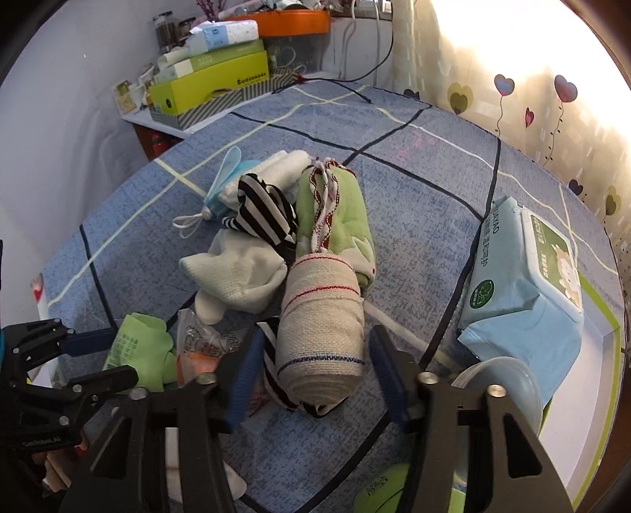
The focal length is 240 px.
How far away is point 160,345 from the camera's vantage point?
146 millimetres

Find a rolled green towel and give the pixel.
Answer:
(335, 220)

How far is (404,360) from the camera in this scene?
88mm

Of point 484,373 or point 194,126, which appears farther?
point 194,126

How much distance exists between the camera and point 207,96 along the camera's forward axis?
392 mm

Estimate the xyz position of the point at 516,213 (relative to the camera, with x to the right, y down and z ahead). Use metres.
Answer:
(0.166, -0.045, 0.144)

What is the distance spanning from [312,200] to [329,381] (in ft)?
0.423

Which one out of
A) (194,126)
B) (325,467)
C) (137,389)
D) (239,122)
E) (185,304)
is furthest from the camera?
(194,126)

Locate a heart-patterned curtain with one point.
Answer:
(532, 98)

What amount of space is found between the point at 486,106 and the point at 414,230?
407mm

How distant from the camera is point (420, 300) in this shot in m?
0.169

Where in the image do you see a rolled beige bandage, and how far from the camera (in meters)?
(322, 327), 0.105 meters

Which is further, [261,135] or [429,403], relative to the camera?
[261,135]

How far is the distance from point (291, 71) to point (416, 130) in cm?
43.1

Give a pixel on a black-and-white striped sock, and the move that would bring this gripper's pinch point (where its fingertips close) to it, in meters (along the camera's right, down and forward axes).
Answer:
(264, 213), offset (-0.032, -0.070, 0.014)

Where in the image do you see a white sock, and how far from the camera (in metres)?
[240,276], 0.141 metres

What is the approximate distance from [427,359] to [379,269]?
7.8 cm

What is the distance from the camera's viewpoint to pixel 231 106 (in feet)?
1.316

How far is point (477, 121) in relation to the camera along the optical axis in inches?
13.81

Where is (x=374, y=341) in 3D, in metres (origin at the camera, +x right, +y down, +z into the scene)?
(0.028, 0.034, 0.107)

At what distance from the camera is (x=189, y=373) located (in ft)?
0.384

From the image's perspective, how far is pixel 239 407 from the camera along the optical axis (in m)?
0.073
